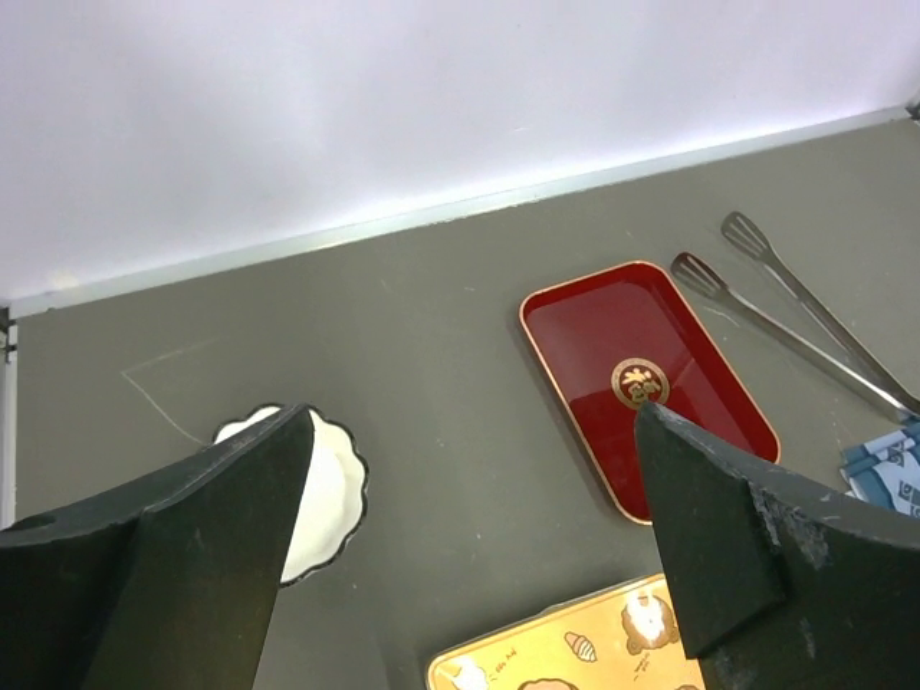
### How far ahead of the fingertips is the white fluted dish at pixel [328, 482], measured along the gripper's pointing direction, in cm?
11.9 centimetres ahead.

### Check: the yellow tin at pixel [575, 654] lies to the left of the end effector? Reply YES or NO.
NO.

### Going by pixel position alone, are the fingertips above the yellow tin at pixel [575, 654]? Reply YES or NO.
YES.

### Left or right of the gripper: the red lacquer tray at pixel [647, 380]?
Right, no doubt.

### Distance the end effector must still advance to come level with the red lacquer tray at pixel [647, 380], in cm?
24.2 centimetres or so.

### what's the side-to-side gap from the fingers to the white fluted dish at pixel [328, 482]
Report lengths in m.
About 0.111 metres left, I think.

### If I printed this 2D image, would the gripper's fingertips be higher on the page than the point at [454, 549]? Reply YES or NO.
YES.

